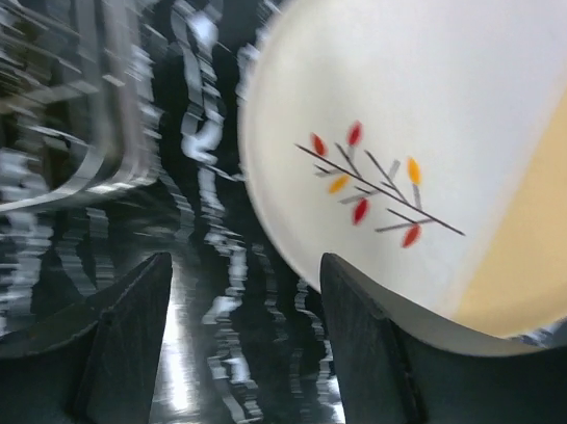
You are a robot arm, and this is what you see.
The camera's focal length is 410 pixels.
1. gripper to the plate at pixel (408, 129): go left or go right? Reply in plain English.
Going by the photo, right.
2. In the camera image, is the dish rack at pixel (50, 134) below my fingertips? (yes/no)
No.
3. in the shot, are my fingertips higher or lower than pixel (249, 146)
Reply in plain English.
In the shot, the fingertips appear lower than pixel (249, 146).
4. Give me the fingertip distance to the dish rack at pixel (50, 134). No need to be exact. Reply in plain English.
Looks like 8 inches.
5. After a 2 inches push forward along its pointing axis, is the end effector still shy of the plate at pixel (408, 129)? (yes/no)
yes
